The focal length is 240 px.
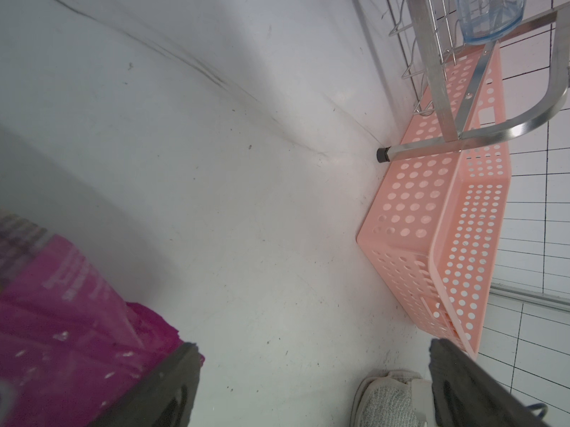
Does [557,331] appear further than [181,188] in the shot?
Yes

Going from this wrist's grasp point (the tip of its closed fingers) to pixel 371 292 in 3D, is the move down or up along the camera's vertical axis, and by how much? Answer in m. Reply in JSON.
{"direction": "down", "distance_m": 0.039}

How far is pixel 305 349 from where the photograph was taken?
0.214 meters

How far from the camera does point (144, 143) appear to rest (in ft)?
0.415

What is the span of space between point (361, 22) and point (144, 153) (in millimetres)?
232

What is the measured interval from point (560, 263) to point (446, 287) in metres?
0.470

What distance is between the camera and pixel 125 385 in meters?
0.074

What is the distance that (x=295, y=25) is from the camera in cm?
18.1

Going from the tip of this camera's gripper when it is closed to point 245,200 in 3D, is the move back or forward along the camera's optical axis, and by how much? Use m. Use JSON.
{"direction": "forward", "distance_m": 0.070}

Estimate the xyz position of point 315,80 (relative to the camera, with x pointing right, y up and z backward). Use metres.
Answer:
(0.027, 0.104, -0.198)

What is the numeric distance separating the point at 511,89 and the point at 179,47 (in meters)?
0.525

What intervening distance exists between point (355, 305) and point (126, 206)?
23.2cm

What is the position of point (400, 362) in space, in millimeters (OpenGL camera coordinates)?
(177, -214, -353)

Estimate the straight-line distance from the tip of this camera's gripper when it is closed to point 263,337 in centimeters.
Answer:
9.9

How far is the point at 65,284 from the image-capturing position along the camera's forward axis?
0.081 metres

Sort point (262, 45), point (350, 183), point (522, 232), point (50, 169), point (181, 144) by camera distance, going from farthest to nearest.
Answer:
point (522, 232), point (350, 183), point (262, 45), point (181, 144), point (50, 169)

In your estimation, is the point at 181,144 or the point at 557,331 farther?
the point at 557,331

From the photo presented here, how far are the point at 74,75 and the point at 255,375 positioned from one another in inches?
7.69

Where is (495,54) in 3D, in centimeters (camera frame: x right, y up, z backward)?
(28.0, 19.9, -29.6)

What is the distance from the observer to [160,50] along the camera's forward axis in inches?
5.01

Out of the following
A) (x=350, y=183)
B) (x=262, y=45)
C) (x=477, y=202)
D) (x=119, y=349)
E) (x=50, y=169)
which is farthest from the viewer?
(x=477, y=202)

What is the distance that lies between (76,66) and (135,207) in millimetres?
60

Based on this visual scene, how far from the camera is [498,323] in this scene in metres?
0.674

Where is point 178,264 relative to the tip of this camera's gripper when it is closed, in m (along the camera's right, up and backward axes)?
(-0.068, 0.023, -0.047)

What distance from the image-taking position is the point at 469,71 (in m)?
0.294

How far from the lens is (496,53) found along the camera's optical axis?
298 millimetres

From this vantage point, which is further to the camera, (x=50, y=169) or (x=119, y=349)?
(x=50, y=169)
